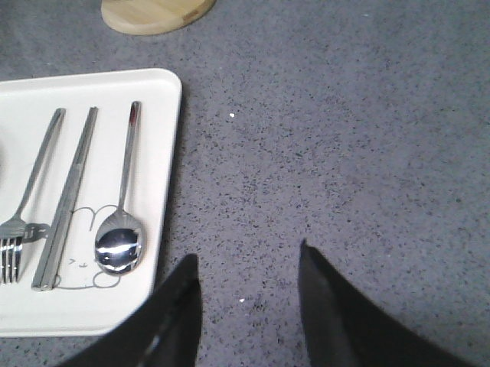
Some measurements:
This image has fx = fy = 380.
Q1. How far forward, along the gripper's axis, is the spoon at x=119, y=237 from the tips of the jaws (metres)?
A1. Roughly 0.152 m.

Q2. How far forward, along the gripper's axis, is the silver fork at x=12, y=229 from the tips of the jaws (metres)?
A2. Roughly 0.165 m.

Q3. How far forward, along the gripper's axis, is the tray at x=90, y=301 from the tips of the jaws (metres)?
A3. Roughly 0.123 m.

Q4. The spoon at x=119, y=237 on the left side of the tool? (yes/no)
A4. yes

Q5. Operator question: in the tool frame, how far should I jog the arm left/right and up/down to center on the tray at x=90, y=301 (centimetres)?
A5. The in-plane displacement from the gripper axis to the tray at x=90, y=301 amounts to 11.2 cm left and 10.9 cm down.

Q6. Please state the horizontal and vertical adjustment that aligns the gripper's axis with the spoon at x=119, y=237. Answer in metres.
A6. Aligning the claw with the spoon at x=119, y=237 in the gripper's own frame takes 0.097 m left and 0.073 m down.

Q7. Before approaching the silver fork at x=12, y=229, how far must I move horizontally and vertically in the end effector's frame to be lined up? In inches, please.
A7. It's 7.3 in left and 2.9 in down in the gripper's frame.

